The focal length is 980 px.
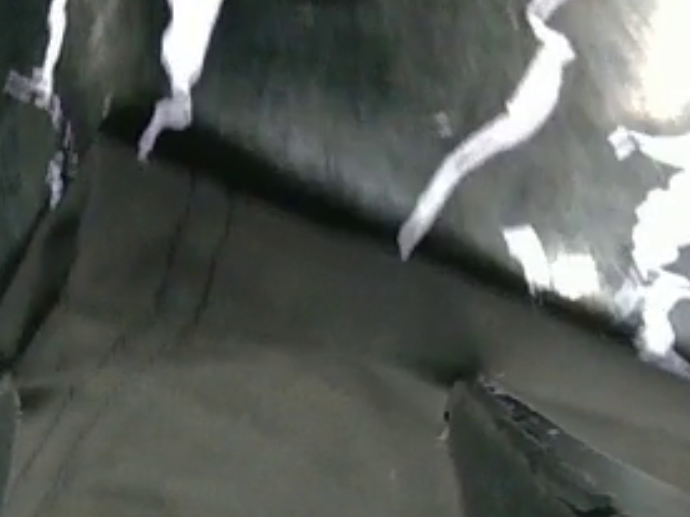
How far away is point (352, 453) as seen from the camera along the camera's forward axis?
0.556 feet

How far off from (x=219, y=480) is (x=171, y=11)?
9.2 cm

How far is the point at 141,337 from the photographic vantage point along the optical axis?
0.469 ft

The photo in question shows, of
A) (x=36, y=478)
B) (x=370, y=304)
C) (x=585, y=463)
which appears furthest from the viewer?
(x=36, y=478)

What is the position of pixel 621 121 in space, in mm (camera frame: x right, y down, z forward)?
(35, -17, 128)

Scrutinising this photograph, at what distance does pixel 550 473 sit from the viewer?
10.9cm

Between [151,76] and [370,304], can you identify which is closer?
[151,76]

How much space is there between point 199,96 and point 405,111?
2.6 cm

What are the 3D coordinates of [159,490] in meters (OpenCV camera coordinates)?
(-0.033, 0.042, 0.173)

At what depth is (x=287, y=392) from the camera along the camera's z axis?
158mm

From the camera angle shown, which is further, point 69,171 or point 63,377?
point 63,377

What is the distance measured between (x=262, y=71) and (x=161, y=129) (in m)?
0.015

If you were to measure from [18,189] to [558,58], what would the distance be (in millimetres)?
70

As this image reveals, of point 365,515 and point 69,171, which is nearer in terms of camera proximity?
point 69,171

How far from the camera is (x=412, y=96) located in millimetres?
121

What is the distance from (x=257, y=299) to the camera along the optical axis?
140 millimetres

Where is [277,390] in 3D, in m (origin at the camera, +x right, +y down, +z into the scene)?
(-0.011, 0.021, 0.158)

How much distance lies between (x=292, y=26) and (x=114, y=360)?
2.44 inches

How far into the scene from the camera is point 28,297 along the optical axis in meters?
0.136

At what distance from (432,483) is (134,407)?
5.6cm

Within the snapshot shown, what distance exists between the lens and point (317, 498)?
176mm

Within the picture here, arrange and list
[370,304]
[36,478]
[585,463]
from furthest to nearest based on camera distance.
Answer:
[36,478] → [370,304] → [585,463]

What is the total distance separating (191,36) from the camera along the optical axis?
0.112 m
